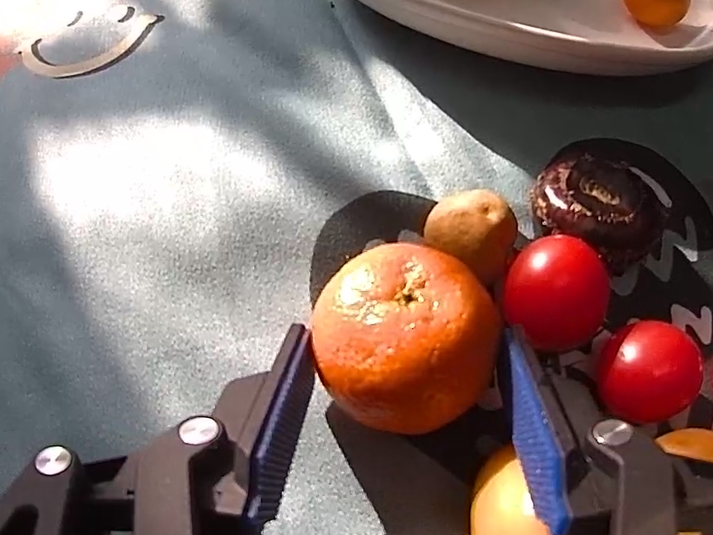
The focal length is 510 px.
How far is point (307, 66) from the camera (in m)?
0.198
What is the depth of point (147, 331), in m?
0.130
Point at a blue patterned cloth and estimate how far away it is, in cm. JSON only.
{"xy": [7, 254], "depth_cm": 13.6}
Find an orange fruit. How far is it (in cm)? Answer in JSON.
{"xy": [405, 325], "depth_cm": 10.4}
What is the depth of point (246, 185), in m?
0.162
